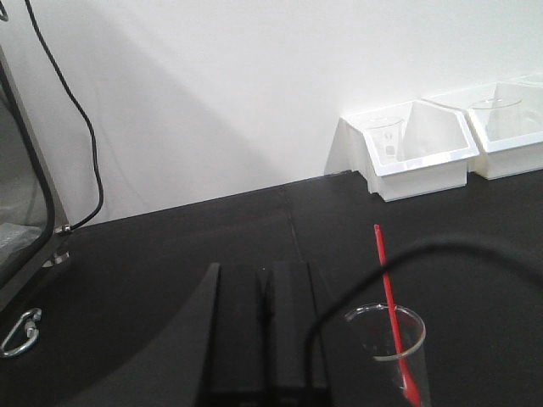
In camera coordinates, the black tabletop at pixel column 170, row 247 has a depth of 67.9 cm.
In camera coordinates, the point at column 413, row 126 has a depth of 80.3 cm.
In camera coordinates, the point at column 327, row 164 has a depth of 86.3 cm.
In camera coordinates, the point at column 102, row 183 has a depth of 85.6 cm.
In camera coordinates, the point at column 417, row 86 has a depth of 82.3 cm.
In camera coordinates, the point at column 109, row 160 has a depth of 84.5 cm.
